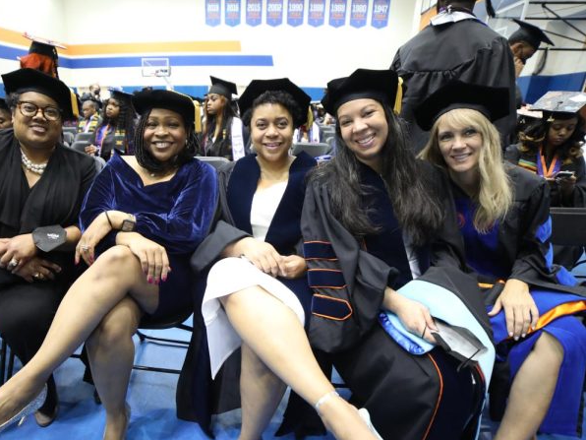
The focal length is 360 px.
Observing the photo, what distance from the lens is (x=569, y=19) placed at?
30.8 ft

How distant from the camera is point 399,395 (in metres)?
1.32

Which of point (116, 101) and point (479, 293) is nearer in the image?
point (479, 293)

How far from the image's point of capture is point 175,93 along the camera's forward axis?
1.76m

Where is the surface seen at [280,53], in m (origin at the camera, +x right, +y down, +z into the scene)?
(-0.63, -6.43, 14.88)

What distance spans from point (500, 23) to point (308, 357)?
38.8 feet

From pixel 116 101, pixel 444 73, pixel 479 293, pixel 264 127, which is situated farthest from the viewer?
pixel 116 101

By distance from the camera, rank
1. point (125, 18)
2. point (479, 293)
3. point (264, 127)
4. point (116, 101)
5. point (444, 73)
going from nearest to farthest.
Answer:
point (479, 293) → point (264, 127) → point (444, 73) → point (116, 101) → point (125, 18)

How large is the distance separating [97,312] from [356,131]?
1.31m

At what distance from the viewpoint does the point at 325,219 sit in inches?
63.0

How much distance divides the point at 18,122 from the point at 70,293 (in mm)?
925

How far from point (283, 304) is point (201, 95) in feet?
51.2

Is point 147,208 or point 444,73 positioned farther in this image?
point 444,73

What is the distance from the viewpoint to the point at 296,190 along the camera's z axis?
1.80 m

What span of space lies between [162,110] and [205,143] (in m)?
2.97

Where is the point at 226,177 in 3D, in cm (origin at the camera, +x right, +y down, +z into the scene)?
(-38, -22, 197)

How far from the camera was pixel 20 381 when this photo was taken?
1154 millimetres

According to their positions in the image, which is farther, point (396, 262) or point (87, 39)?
point (87, 39)

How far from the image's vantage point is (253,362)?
1.39 metres

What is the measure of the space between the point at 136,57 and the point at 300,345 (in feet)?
55.0

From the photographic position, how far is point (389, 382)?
1.34 m

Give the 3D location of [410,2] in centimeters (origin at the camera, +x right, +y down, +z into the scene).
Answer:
(414, -792, 1486)

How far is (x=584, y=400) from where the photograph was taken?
90.4 inches
